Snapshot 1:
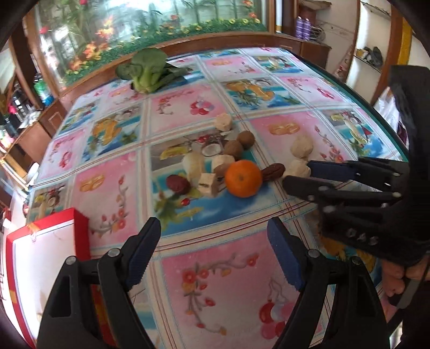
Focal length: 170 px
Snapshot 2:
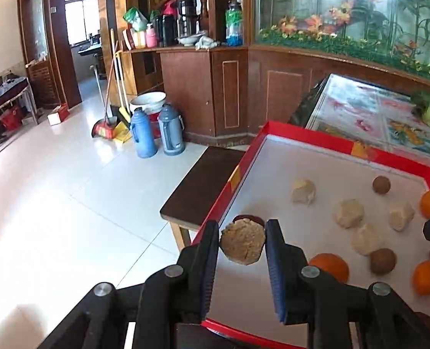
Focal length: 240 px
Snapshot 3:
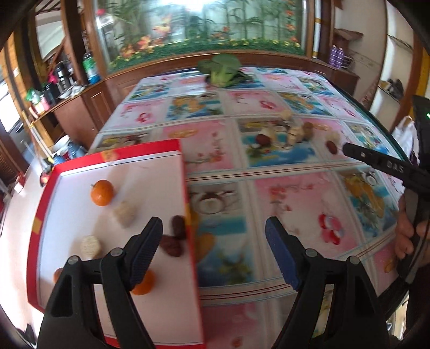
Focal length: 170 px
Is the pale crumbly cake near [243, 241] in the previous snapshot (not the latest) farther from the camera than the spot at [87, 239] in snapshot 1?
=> No
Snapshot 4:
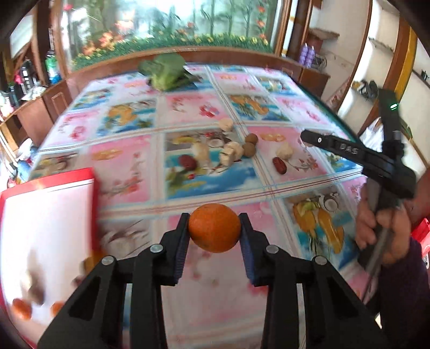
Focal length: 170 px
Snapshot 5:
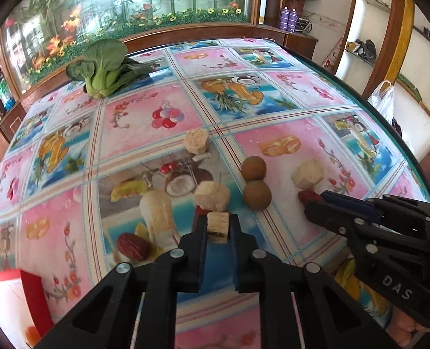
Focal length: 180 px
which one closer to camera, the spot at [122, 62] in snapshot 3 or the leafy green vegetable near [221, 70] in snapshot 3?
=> leafy green vegetable near [221, 70] in snapshot 3
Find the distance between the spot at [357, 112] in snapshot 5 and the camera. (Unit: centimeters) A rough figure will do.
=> 24
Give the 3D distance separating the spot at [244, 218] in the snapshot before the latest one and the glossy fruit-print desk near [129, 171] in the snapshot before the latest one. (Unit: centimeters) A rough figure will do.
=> 18
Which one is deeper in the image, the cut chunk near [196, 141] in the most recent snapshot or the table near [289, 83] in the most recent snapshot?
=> table
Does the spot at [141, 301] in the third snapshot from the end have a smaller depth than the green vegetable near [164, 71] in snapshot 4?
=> Yes
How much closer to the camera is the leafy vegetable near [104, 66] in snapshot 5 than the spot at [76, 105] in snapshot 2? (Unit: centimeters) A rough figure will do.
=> 270
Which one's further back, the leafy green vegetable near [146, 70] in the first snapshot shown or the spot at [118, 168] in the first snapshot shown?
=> leafy green vegetable near [146, 70] in the first snapshot shown
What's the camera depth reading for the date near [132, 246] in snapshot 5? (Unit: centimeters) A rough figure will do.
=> 10
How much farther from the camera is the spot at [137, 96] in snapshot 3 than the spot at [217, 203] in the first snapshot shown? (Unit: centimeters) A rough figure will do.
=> 26
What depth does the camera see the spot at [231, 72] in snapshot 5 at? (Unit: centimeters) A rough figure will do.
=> 28
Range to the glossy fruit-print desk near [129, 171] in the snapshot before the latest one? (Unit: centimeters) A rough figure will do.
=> 21
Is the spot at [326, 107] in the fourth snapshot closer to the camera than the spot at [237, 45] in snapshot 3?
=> Yes
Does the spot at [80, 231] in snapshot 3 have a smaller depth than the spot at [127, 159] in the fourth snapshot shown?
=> Yes
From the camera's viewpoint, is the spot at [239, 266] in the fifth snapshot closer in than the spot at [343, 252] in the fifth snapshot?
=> Yes
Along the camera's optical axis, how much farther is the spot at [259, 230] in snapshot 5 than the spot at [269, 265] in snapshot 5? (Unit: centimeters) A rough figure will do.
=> 6
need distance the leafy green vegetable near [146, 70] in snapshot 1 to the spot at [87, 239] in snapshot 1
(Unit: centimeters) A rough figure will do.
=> 32
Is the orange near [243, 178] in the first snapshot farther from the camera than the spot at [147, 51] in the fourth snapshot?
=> No
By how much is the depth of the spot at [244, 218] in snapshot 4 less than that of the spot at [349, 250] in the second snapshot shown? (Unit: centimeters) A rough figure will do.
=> 7
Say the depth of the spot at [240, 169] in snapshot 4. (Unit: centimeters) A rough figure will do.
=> 23
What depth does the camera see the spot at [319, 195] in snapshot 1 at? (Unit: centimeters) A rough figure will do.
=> 10
